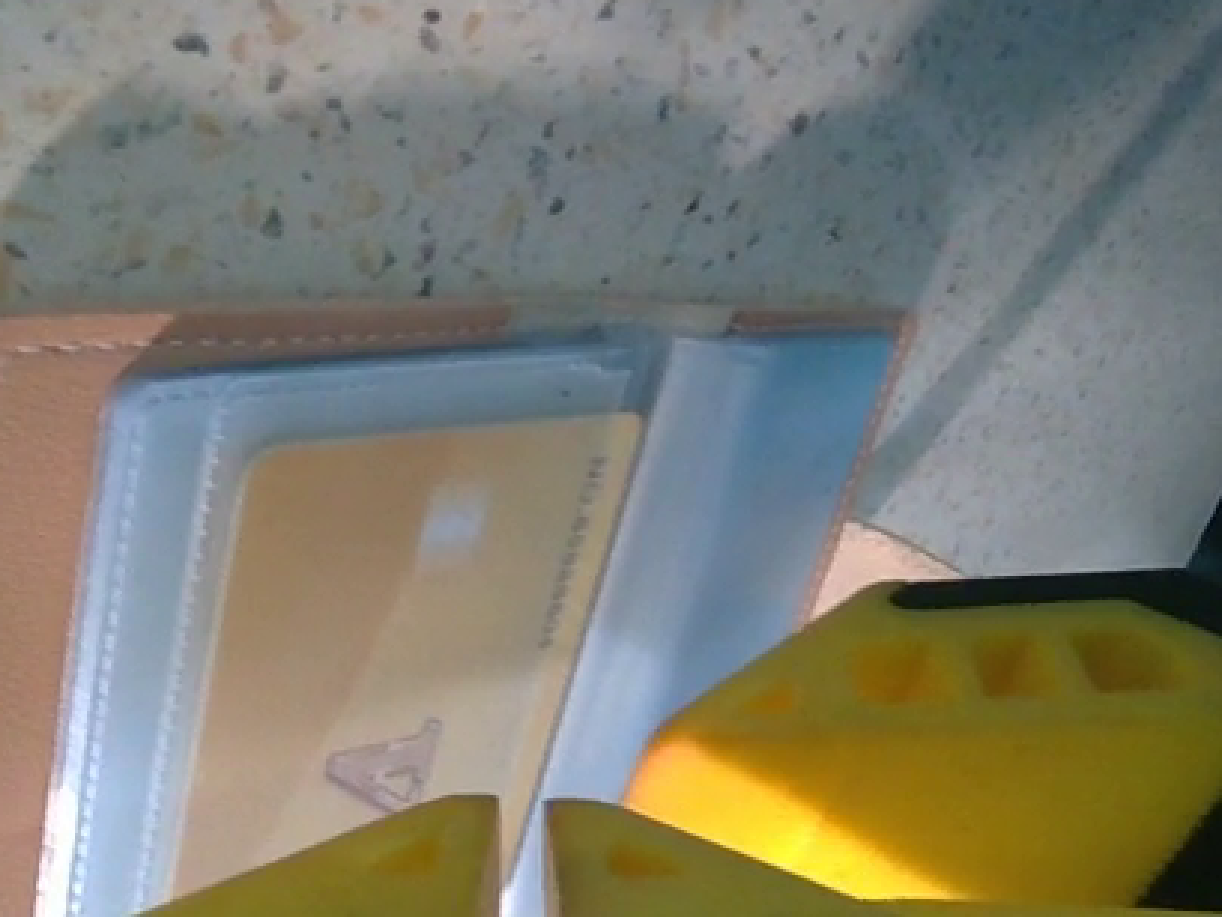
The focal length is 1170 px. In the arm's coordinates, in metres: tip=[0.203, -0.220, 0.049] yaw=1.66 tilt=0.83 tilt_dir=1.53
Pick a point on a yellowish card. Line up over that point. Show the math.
Yellowish card: at (416, 569)
Where the gripper would land: (289, 676)
Offset right in the picture ≈ 0.016 m
Offset up in the picture ≈ 0.005 m
Picture right, in the arm's axes = (cos(yaw), sin(yaw)) = (cos(1.66), sin(1.66)) = (-0.089, 0.996)
Picture up, in the arm's axes = (-sin(yaw), cos(yaw)) = (-0.996, -0.089)
Move = offset right × picture right + offset up × picture up = 0.016 × (-0.089, 0.996) + 0.005 × (-0.996, -0.089) = (-0.006, 0.015) m
Goal = tip + move = (0.203, -0.220) + (-0.006, 0.015) = (0.197, -0.205) m
Length of the move = √((-0.006)² + 0.015²) = 0.016 m
Already lined up (within 0.02 m)? 0.016 < 0.02, so yes
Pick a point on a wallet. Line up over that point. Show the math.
Wallet: at (270, 574)
Where the gripper would land: (289, 676)
Offset right in the picture ≈ 0.000 m
Offset up in the picture ≈ 0.013 m
Picture right, in the arm's axes = (cos(yaw), sin(yaw)) = (cos(1.66), sin(1.66)) = (-0.089, 0.996)
Picture up, in the arm's axes = (-sin(yaw), cos(yaw)) = (-0.996, -0.089)
Move = offset right × picture right + offset up × picture up = 0.000 × (-0.089, 0.996) + 0.013 × (-0.996, -0.089) = (-0.013, -0.001) m
Goal = tip + move = (0.203, -0.220) + (-0.013, -0.001) = (0.190, -0.221) m
Length of the move = √((-0.013)² + (-0.001)²) = 0.013 m
Already lined up (within 0.02 m)? 0.013 < 0.02, so yes
